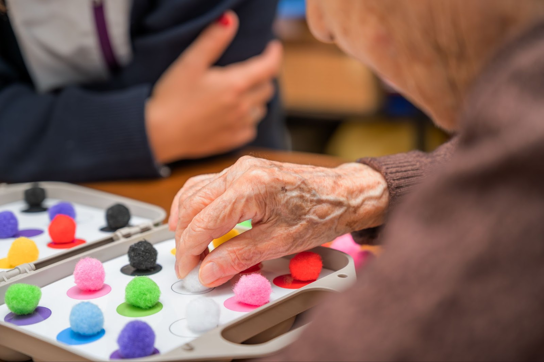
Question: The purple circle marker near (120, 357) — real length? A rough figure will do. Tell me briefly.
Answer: 3 cm or so.

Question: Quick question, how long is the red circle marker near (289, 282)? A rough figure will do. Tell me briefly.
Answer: close to 3 cm

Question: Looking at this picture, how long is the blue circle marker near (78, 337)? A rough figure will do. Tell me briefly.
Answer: 3 cm end to end.

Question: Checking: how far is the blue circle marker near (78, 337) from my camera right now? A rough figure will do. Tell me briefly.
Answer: About 59 cm.

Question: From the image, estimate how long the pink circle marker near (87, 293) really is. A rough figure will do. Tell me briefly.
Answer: around 3 cm

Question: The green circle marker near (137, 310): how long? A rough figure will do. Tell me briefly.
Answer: 3 cm end to end.

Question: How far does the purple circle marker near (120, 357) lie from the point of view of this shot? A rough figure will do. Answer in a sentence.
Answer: It's 57 cm away.

